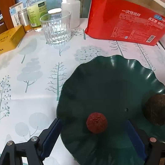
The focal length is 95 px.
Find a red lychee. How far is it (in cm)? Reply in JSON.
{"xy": [96, 122], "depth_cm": 13.7}
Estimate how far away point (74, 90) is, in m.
0.163
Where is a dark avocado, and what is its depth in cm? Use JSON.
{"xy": [158, 109], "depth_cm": 13.1}
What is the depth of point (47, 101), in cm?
16.9
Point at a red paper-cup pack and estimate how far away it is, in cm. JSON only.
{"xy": [130, 19], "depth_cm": 17.3}
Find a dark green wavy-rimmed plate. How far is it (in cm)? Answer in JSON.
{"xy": [108, 76], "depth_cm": 19.3}
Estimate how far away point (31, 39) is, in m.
0.235
